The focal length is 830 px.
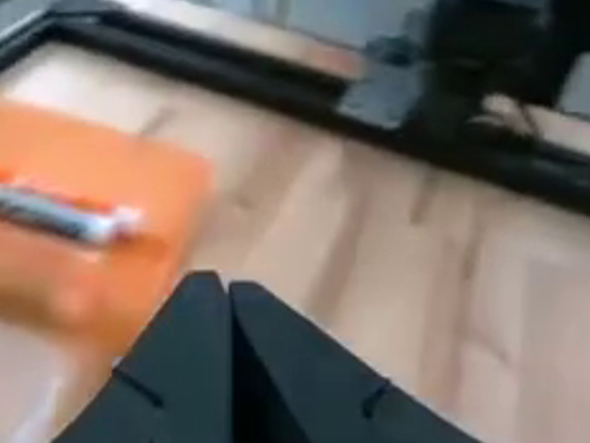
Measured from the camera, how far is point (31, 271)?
0.467 m

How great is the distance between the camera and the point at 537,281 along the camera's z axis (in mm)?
613

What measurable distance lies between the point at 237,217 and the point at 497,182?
236 mm

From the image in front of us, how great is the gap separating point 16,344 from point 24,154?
0.156m

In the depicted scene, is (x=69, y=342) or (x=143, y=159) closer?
(x=69, y=342)

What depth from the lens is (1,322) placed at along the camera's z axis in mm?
451

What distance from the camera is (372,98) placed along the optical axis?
74.6 cm

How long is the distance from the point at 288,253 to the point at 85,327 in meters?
0.166

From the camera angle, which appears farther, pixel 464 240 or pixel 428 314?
pixel 464 240

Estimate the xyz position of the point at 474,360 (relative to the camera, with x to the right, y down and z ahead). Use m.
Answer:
(0.105, 0.083, 0.529)

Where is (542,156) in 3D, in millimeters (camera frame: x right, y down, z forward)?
(201, -55, 722)

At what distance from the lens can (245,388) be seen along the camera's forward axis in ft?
0.291

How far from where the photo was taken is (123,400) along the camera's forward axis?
71 mm

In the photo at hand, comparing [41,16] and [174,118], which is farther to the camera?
[41,16]

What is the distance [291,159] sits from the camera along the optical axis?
0.671 metres

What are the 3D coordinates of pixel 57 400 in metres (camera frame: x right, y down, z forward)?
(-0.124, 0.094, 0.422)

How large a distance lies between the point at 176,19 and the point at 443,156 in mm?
308

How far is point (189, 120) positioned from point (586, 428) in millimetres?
364

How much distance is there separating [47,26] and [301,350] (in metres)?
0.715

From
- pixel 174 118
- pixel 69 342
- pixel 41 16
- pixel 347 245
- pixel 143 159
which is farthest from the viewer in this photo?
pixel 41 16

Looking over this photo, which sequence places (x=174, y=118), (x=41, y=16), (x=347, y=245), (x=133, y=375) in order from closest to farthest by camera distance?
(x=133, y=375)
(x=347, y=245)
(x=174, y=118)
(x=41, y=16)

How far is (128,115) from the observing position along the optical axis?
66.4 centimetres

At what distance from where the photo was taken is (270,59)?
77.3 cm
